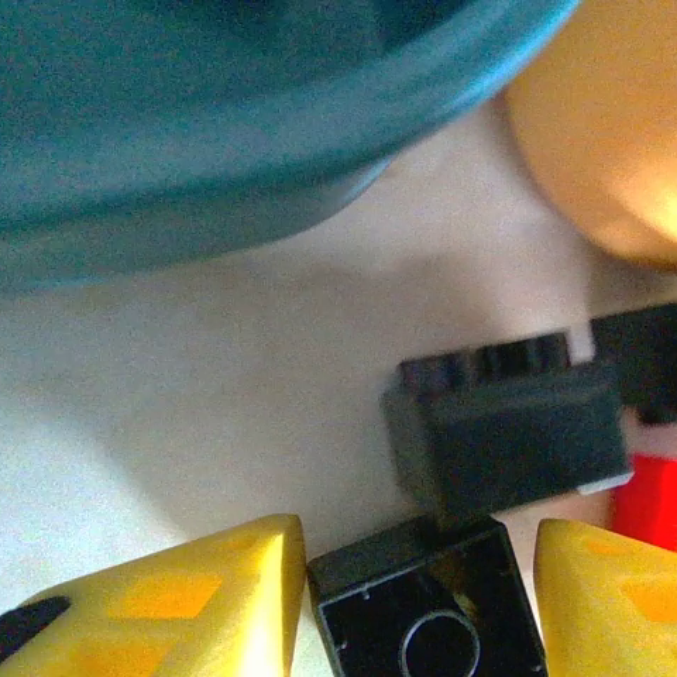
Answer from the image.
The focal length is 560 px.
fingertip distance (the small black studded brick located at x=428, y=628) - 13 millimeters.
